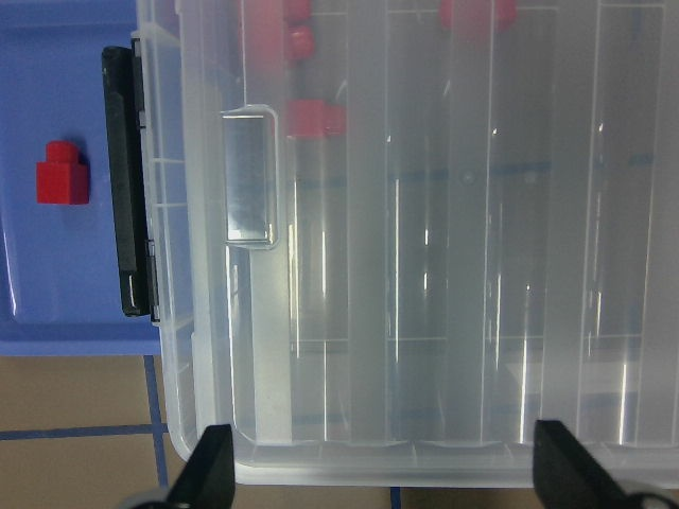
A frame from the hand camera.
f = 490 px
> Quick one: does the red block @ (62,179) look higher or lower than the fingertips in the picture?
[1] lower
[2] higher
2
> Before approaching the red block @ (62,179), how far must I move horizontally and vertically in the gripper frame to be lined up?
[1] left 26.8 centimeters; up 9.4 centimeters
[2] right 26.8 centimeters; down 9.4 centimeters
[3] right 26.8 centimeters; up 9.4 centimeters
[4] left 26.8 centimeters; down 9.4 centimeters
1
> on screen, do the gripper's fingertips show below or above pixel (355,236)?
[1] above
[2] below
2
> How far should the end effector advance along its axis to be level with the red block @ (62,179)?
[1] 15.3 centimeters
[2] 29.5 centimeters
2
